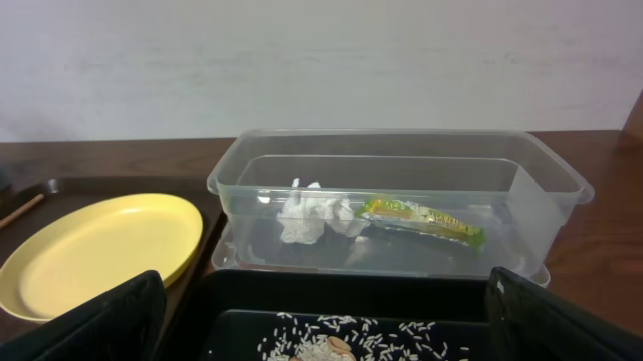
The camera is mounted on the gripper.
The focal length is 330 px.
- Give the depth of the crumpled tissue near (305, 213) relative to the camera. Use cm.
- 28.6 cm
- Which is further into the scene, the surface at (539, 125) or the surface at (520, 256)?
- the surface at (539, 125)
- So how far away from us is the snack wrapper near (422, 221) in this picture? Use cm.
- 28.3 cm
- So how far away from us is the surface at (24, 21) in this picture? Use cm.
- 52.7 cm
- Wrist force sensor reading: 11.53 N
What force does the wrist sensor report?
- 11.53 N
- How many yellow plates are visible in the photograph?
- There is one yellow plate.
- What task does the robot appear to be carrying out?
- Clearing up food scraps and litter
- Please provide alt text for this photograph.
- A robot gripper is positioned over a dark tray with scattered white grains, near a clear plastic bin and a yellow dish.
